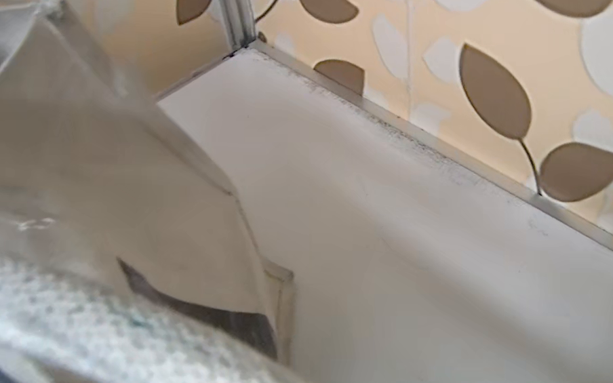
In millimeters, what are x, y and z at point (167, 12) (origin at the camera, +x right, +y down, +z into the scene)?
(-183, -233, 698)

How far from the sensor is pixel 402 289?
43.6 centimetres

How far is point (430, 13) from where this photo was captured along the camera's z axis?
1.615 ft

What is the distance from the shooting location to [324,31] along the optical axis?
640 millimetres

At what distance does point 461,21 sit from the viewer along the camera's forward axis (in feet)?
1.53

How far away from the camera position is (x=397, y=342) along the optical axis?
0.40 metres

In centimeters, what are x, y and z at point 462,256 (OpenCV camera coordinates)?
(16.4, 6.4, 44.9)

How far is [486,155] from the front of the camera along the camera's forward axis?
1.764ft

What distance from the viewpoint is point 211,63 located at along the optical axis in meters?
0.76

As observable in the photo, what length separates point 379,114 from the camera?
621 mm

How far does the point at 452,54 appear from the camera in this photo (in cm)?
49.6

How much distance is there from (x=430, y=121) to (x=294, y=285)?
0.28 metres

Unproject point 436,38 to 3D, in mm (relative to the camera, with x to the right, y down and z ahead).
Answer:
(151, -161, 504)
